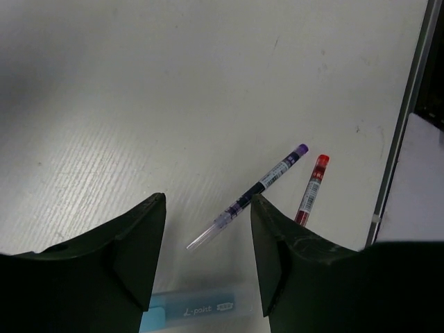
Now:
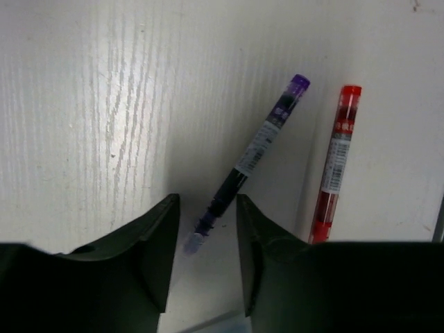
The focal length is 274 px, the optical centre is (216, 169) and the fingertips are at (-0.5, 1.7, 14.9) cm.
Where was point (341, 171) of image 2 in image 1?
[313, 200]
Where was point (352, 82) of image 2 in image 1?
[324, 154]
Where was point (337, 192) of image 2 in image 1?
[309, 212]
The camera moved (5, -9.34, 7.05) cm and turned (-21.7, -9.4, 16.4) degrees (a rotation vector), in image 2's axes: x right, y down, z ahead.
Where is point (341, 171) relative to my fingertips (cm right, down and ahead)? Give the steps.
In image 1: (313, 200)
Lens distortion: small
Corrected for the turn = (313, 200) rotated by (21.7, 9.4, -16.4) degrees = (363, 53)
Shift in y = 53 - 171 = -118 px
Pixels from centre = 53 - 169 = -116 px
Depth = (focal length · move down - pixels from centre · move ahead) / shift = (274 · (-9.34) - (-116) · 7.05) / (-118) = (-2559.16 - (-817.8)) / (-118) = -1741.36 / (-118) = 14.8 cm
Right of the camera = (x - centre x) · depth / focal length = (341 - 216) · 14.8 / 274 = 6.8 cm
Down from the camera = (y - centre y) · depth / focal length = (171 - 169) · 14.8 / 274 = 0.1 cm
From the fingertips = (right, down, depth) - fingertips = (6.8, 0.1, 14.8) - (-0.5, 1.7, 14.9) = (7.3, -1.6, -0.1) cm
Between the fingers? no
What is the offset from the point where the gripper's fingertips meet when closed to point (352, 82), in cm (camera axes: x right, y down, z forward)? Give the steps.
In image 1: (324, 154)
Lens distortion: small
Corrected for the turn = (324, 154) rotated by (21.7, 9.4, -16.4) degrees = (371, -9)
Shift in y = -9 - 82 = -91 px
Pixels from centre = -9 - 169 = -178 px
Depth = (focal length · move down - pixels from centre · move ahead) / shift = (274 · (-9.34) - (-178) · 7.05) / (-91) = (-2559.16 - (-1254.9)) / (-91) = -1304.26 / (-91) = 14.3 cm
Right of the camera = (x - centre x) · depth / focal length = (352 - 216) · 14.3 / 274 = 7.1 cm
Down from the camera = (y - centre y) · depth / focal length = (82 - 169) · 14.3 / 274 = -4.5 cm
From the fingertips = (right, down, depth) - fingertips = (7.1, -4.5, 14.3) - (-0.5, 1.7, 14.9) = (7.6, -6.2, -0.6) cm
Between the fingers? no
